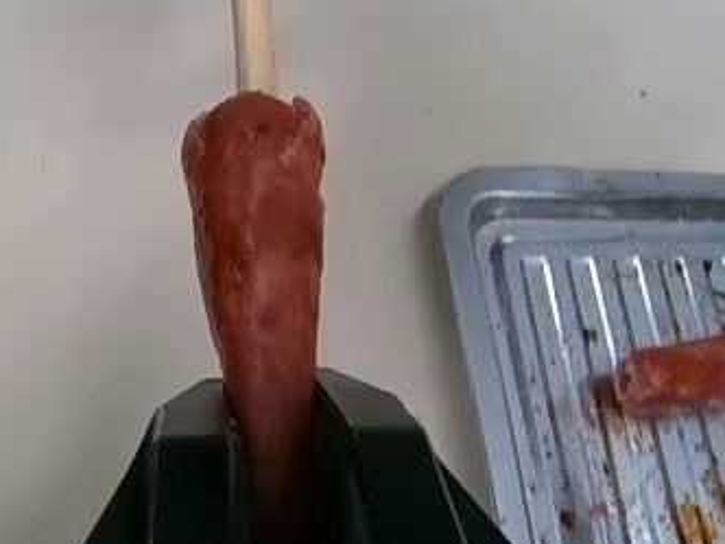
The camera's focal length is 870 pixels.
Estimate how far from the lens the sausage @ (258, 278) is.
8.6 centimetres
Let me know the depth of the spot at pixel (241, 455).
8.0 centimetres
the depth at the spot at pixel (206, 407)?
8.4 centimetres
